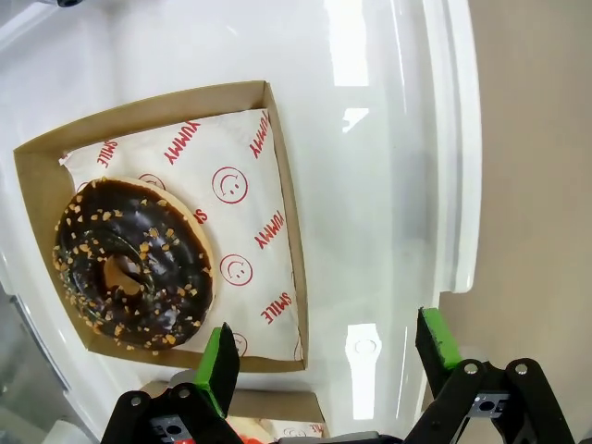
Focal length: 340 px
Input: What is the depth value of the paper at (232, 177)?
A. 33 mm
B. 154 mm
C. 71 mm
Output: B
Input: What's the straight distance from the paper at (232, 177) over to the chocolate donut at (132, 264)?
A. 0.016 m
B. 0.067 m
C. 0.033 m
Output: B
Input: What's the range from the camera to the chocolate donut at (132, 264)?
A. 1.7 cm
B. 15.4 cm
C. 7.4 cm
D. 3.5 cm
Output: B
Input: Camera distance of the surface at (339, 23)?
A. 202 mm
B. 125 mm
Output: B
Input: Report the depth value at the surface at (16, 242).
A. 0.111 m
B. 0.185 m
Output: B
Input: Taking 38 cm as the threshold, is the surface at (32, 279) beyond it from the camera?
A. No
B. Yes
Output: A
